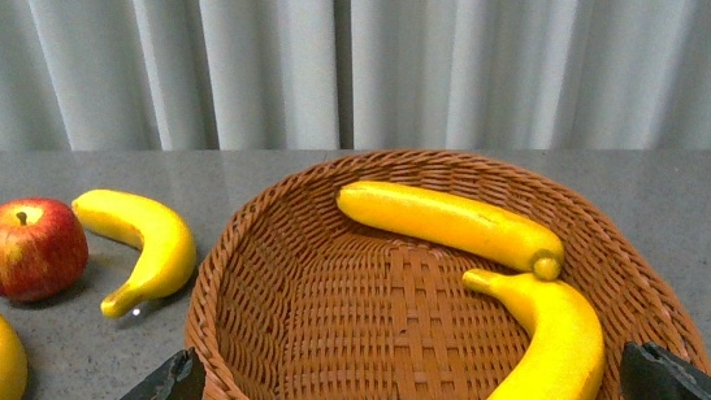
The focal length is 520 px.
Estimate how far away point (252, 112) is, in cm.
66.7
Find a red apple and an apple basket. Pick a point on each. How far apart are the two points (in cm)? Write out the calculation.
Red apple: pixel (29, 243), depth ~ 35.4 cm
Apple basket: pixel (341, 337), depth ~ 33.0 cm
Gap in the image plane ~ 22.4 cm
Depth gap = 35.4 - 33.0 = 2.4 cm
Total distance = sqrt(gap in the image plane**2 + depth gap**2) = sqrt(22.4**2 + 2.4**2) = 22.5 cm
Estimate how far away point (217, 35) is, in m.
0.606
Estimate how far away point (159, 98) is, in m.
0.641
